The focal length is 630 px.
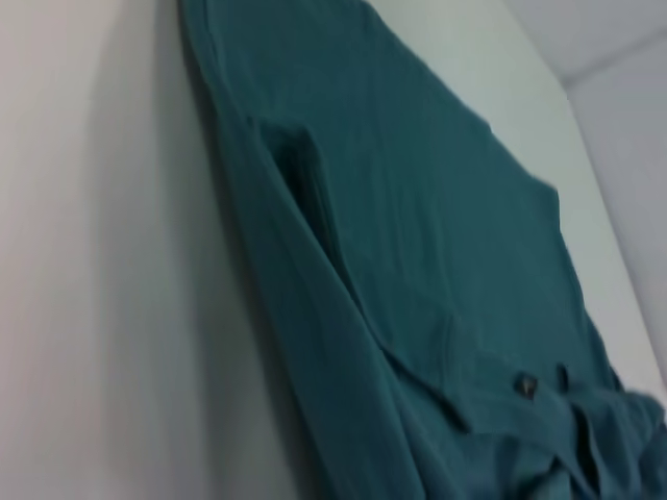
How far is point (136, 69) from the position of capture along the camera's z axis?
10.21 inches

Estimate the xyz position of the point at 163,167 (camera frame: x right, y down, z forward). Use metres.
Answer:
(-0.064, -0.034, 0.250)

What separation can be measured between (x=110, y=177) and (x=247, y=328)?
0.253 ft

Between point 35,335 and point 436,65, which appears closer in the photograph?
point 35,335

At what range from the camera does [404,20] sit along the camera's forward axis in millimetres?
564

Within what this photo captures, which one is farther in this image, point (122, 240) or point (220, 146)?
point (220, 146)

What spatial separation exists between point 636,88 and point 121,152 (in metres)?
1.05

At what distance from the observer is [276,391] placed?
25.3cm

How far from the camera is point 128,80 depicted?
9.98 inches

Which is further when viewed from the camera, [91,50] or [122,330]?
[91,50]

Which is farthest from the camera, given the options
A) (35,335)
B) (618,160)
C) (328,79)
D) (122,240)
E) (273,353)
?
(618,160)

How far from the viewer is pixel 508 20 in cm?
97.8

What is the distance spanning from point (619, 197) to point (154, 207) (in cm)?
95.1

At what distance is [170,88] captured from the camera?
271 mm

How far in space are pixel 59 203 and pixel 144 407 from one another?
71 mm

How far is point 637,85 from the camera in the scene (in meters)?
1.07

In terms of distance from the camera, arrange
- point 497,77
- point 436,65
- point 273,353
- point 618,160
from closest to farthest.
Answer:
point 273,353, point 436,65, point 497,77, point 618,160

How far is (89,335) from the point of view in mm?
196

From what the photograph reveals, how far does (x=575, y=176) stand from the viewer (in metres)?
0.93

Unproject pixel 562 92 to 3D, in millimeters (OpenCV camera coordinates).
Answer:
(415, -286, 1130)

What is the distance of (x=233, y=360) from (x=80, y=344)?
0.206 feet

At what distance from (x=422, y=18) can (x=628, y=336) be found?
472 millimetres

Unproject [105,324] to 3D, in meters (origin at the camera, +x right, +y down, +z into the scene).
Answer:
(-0.070, 0.022, 0.202)
